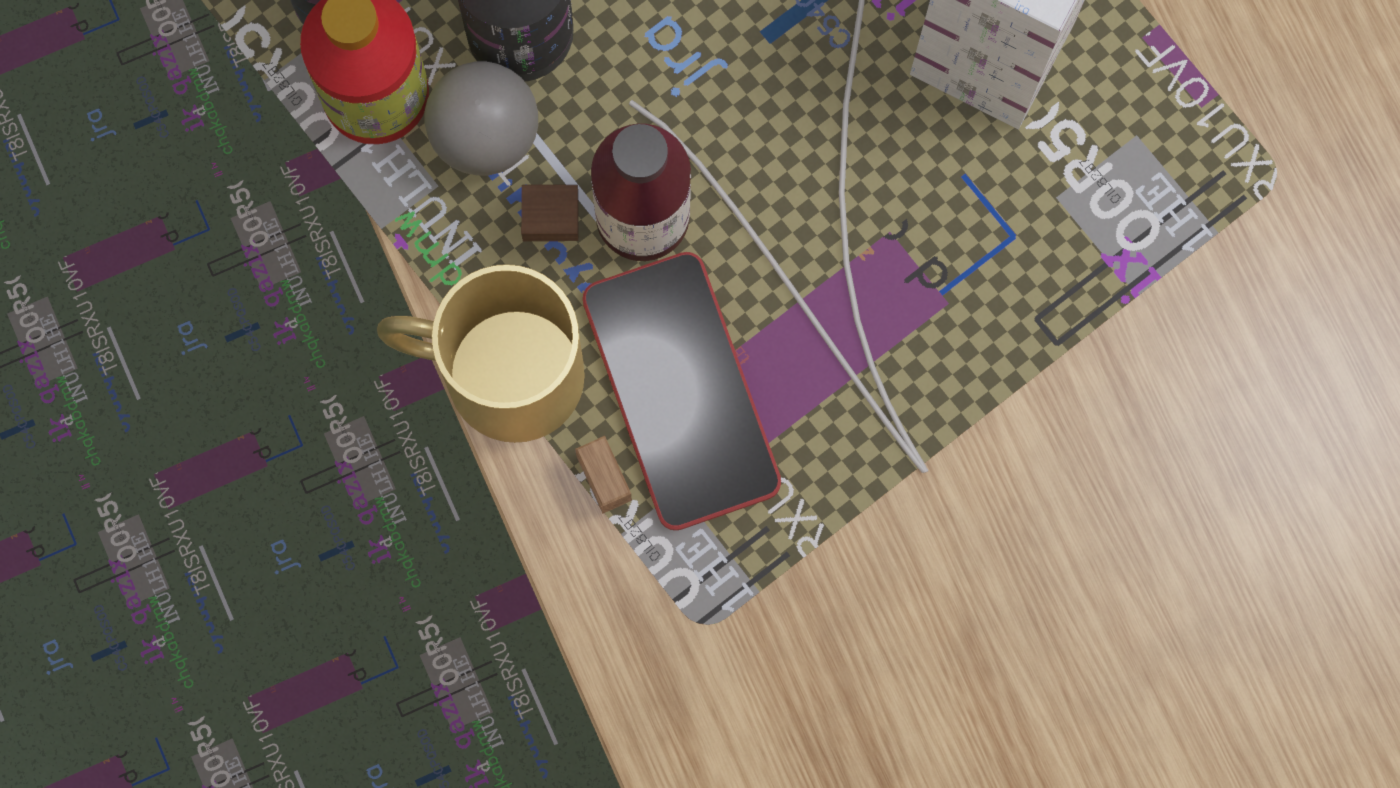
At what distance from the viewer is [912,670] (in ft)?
5.51

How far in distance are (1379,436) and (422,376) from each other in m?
0.92

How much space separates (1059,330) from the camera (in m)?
1.72

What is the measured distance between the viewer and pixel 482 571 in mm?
2349

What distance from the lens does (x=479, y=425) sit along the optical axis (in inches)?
65.77

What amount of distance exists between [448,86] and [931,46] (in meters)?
0.28

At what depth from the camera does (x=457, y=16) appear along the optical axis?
1.75 meters

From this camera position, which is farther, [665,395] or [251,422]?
[251,422]

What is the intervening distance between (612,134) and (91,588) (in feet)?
2.94

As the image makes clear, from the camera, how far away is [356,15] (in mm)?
1596

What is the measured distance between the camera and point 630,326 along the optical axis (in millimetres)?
1705

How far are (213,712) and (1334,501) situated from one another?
3.297 ft

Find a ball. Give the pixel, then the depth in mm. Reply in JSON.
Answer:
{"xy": [481, 118], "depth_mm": 1668}

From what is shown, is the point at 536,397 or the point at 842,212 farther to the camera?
the point at 842,212

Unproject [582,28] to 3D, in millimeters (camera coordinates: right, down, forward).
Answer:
(-71, -220, 1747)

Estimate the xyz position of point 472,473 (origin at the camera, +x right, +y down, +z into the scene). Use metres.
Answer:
(-0.185, 0.065, 2.364)

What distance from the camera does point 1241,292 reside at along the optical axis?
1722mm

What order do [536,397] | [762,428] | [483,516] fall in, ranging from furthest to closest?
[483,516] → [762,428] → [536,397]
